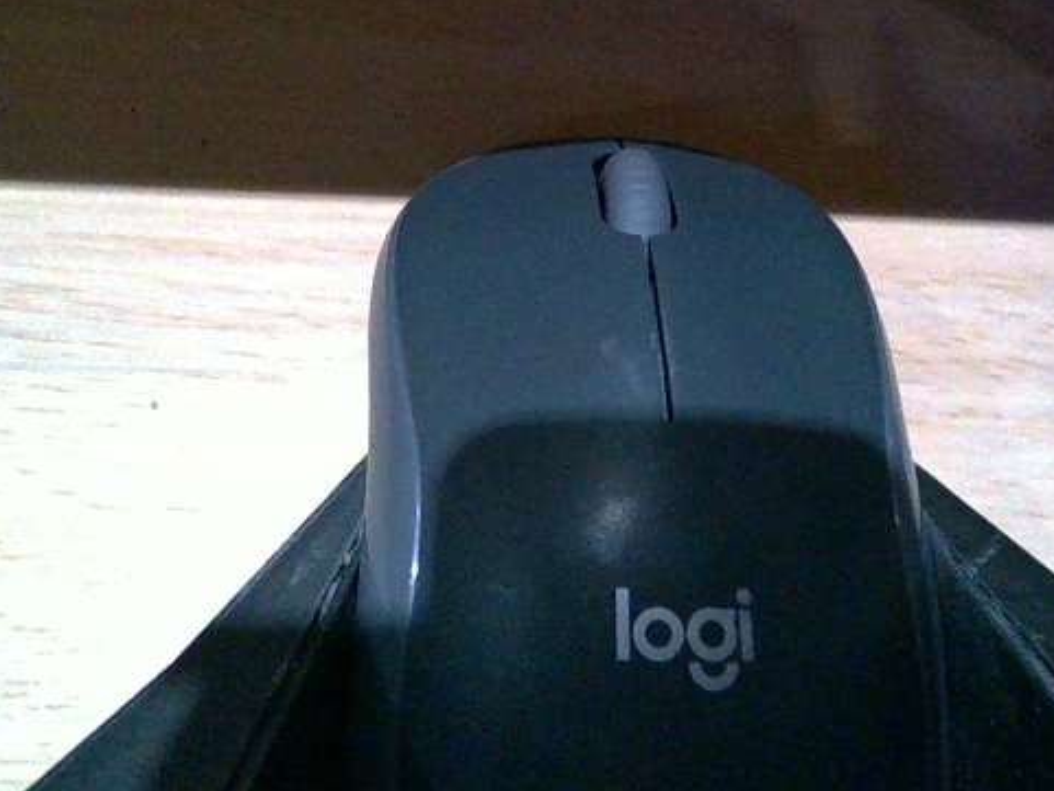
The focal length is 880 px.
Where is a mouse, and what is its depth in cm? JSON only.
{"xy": [647, 566], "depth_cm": 7.4}
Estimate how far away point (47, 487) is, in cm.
9.8
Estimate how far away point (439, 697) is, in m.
0.071
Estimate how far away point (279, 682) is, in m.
0.064
